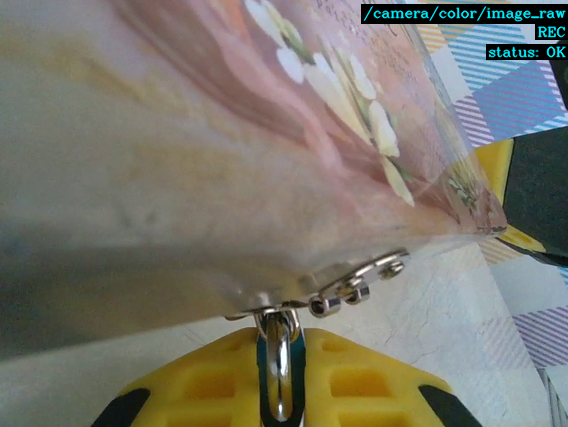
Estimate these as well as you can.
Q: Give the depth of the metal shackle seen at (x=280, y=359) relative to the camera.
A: The metal shackle seen at (x=280, y=359) sits about 69 millimeters away.
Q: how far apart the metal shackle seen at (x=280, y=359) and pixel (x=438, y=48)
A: Roughly 627 millimeters.
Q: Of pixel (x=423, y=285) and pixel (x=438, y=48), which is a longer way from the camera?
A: Pixel (x=438, y=48) is the more distant one.
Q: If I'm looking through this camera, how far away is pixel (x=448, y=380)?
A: Depth: 256 millimeters.
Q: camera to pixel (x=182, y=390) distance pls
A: Close to 63 millimeters.
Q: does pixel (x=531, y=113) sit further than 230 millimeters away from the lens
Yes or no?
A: Yes
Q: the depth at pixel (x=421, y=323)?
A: I'd say 257 millimeters.
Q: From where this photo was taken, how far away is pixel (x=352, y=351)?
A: Looks like 76 millimeters.
